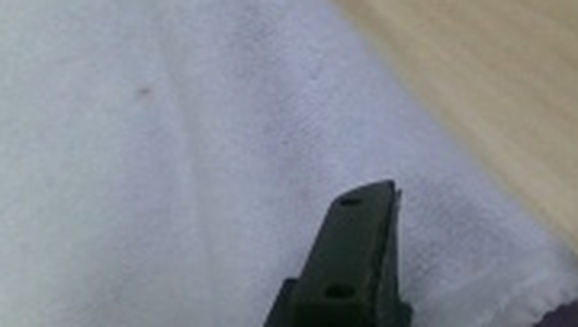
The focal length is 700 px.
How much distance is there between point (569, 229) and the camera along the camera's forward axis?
111 mm

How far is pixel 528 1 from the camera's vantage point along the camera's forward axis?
0.438 ft

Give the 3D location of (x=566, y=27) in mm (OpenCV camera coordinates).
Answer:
(53, -27, 128)

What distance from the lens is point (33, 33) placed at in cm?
17.7

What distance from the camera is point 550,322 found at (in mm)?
87

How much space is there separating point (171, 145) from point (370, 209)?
0.06 meters

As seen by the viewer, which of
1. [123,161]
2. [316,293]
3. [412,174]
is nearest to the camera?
[316,293]

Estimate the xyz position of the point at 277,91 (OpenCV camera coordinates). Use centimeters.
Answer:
(-0.1, -1.3, 12.7)

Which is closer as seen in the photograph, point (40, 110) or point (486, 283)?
point (486, 283)

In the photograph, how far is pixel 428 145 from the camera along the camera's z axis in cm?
10.5

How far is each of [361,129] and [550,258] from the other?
0.129ft

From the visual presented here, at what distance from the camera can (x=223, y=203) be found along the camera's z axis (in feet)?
0.39

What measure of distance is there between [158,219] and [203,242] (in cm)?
1.3

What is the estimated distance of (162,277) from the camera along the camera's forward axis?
0.387 feet

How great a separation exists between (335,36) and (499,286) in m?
0.06

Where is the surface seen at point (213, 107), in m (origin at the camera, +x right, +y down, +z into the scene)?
(-0.013, -0.010, 0.133)

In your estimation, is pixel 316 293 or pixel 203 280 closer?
pixel 316 293

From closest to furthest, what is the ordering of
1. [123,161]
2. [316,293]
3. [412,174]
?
[316,293], [412,174], [123,161]

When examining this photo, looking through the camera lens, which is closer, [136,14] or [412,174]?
[412,174]

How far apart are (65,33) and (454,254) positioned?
0.376ft

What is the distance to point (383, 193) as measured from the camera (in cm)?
9.1

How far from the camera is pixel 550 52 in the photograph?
0.13 meters
